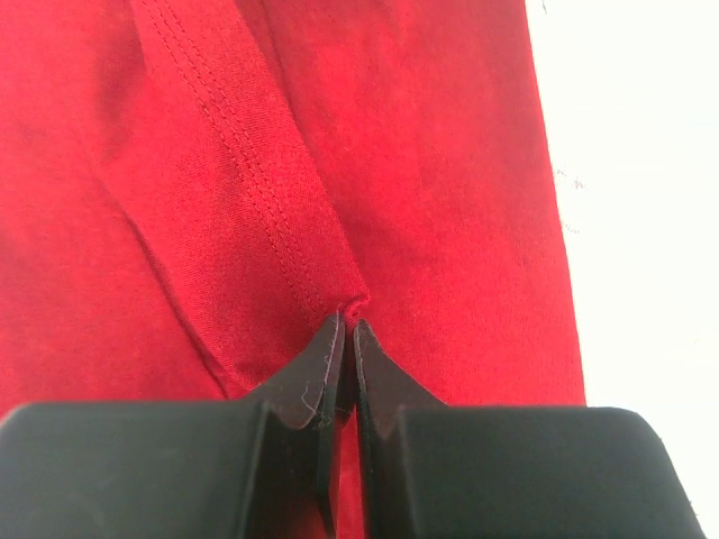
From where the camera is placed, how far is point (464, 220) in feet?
0.56

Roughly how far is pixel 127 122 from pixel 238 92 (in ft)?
0.13

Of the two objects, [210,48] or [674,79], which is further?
[674,79]

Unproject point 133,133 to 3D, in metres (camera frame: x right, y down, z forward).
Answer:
(-0.076, -0.049, 0.153)

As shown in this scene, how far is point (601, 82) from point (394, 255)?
112mm

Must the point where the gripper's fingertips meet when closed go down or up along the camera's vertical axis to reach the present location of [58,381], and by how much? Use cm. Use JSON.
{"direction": "down", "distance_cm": 2.3}

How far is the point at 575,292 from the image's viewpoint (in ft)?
0.62

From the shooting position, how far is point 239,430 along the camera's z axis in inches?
1.29

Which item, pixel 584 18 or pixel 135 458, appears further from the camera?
pixel 584 18

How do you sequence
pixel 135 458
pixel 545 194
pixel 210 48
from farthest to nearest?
pixel 545 194
pixel 210 48
pixel 135 458

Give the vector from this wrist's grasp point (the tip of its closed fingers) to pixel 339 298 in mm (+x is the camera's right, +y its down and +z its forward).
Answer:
(-3, -9, 12)

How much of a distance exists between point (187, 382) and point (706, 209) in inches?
9.07

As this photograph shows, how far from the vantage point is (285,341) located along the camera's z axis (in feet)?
0.53

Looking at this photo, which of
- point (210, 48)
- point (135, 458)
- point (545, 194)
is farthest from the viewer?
point (545, 194)

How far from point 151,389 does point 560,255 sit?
171 mm

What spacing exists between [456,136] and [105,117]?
128 mm

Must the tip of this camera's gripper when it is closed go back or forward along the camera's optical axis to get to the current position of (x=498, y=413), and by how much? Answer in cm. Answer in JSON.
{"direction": "back", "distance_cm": 11.6}

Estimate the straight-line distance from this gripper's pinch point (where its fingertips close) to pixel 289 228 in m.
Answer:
0.04

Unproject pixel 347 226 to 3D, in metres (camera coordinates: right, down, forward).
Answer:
(-0.001, -0.018, 0.171)

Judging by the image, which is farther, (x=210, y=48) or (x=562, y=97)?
(x=562, y=97)

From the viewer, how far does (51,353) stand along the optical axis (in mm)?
167

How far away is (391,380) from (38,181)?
15.2 centimetres

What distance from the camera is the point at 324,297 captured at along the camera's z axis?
0.524 feet

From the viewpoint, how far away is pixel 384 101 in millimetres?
169

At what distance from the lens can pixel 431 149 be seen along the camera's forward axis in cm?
17.0

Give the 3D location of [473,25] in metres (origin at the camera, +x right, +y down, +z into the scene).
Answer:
(0.047, -0.094, 0.166)

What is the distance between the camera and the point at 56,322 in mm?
166
